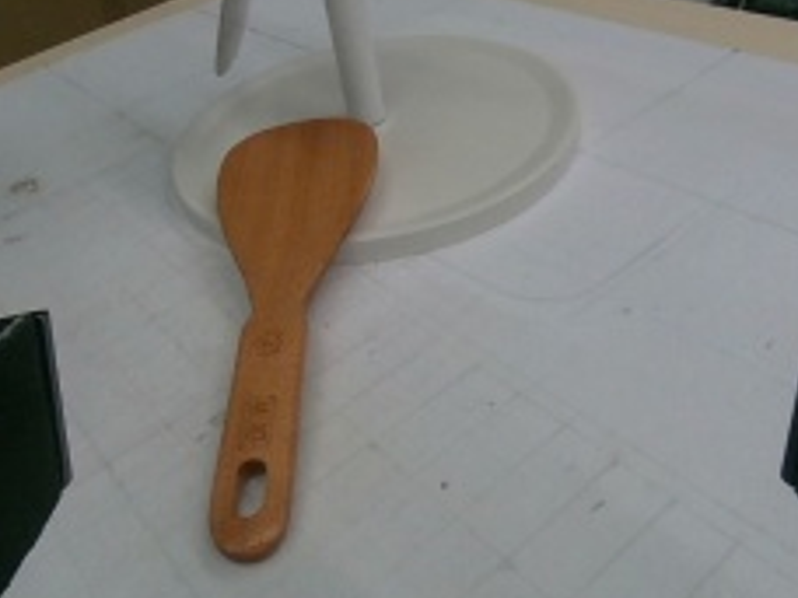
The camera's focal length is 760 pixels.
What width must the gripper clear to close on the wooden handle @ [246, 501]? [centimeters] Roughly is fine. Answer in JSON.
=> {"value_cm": 2}
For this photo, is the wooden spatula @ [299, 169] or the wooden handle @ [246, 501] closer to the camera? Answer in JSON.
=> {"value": "wooden handle"}
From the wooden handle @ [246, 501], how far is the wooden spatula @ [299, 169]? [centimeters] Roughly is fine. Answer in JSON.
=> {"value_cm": 17}
